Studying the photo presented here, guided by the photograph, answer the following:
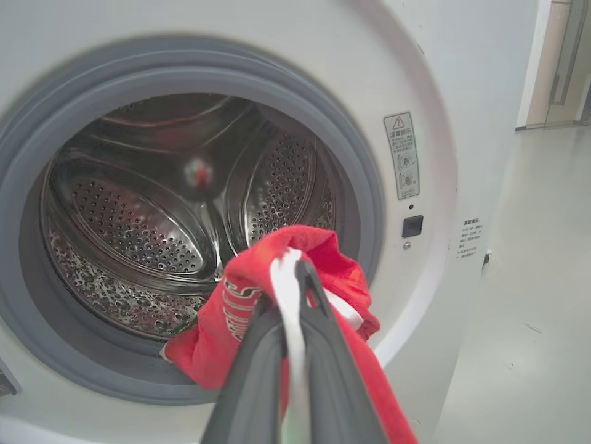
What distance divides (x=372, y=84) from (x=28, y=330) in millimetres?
309

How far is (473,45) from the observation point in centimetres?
22.1

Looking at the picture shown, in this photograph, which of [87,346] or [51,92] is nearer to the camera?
[51,92]

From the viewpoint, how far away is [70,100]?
0.164 m

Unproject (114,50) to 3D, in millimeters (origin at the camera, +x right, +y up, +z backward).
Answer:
(-98, 93, -162)

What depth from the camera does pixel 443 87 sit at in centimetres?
22.7

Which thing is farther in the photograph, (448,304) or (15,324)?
(448,304)

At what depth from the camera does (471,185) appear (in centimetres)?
27.0

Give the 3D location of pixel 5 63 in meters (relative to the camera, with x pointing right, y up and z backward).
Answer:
(-0.148, 0.081, -0.147)

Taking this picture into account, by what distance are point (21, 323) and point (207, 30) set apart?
0.780ft

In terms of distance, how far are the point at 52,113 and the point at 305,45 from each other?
0.506 ft

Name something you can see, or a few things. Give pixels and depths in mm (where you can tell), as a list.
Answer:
- steel drum (140, 222)
- seal (4, 246): 187 mm

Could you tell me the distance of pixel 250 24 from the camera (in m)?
0.178

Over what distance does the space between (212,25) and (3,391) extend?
1.015ft

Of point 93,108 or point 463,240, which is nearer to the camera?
point 93,108

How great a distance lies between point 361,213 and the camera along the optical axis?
25.4 cm

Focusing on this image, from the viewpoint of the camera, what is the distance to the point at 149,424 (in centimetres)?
27.8

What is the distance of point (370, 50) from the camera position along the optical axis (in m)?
0.206
